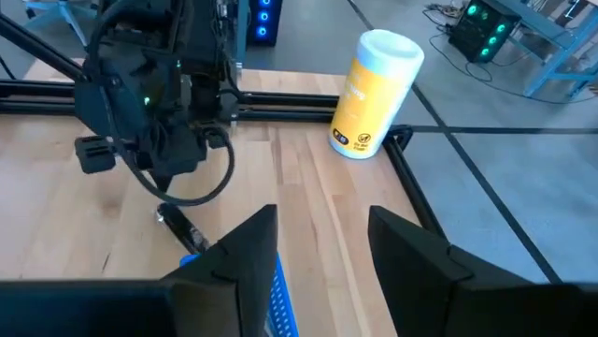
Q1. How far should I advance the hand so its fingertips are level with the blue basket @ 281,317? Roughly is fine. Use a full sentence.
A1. Along the tool axis, the blue basket @ 281,317 sits beyond the tool tip by 0.16 m.

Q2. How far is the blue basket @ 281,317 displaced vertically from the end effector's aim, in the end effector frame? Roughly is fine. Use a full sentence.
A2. In the end effector frame, the vertical misalignment between the approach axis and the blue basket @ 281,317 is 0.22 m down.

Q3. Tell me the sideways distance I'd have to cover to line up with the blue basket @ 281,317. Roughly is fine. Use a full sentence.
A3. Seen from the wrist camera, the blue basket @ 281,317 is offset from the fingertips by 0.03 m left.

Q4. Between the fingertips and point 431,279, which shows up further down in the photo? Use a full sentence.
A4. Point 431,279 is further down in the photo.

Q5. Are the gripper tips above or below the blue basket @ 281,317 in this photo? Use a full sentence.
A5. In the photo, the gripper tips are above the blue basket @ 281,317.

